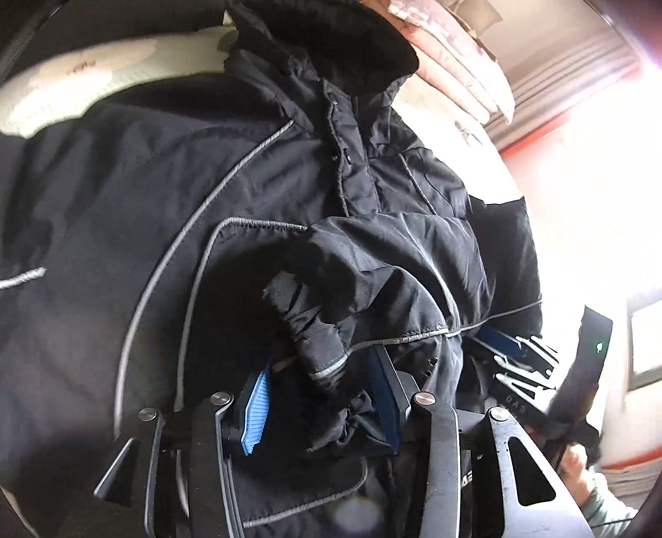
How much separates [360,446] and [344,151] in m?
0.225

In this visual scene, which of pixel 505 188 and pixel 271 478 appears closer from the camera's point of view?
pixel 271 478

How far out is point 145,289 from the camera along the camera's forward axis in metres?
0.121

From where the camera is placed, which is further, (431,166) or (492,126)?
(492,126)

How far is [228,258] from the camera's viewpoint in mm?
151

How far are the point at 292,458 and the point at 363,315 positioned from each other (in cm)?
10.4

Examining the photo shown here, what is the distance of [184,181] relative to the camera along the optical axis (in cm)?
14.6

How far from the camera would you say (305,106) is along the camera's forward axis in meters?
0.203

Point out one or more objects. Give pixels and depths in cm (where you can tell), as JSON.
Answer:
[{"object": "large black jacket", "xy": [174, 178], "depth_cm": 14.2}, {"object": "orange-edged wall", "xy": [550, 132]}, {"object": "bunched sleeve cuff", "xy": [327, 330], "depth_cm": 10.3}]

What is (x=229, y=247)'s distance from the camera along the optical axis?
154 millimetres

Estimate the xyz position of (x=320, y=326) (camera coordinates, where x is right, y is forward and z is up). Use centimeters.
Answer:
(-0.3, 10.2, -1.8)

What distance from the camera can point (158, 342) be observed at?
118 mm

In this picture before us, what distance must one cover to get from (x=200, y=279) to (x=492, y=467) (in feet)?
0.534

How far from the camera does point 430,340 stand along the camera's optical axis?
11.8 cm

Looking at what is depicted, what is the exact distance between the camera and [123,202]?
12.0 cm

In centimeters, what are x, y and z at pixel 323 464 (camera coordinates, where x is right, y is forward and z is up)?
(-0.2, 13.5, -11.8)

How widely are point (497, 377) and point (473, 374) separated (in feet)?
0.079

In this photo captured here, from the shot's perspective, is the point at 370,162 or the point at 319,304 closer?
the point at 319,304
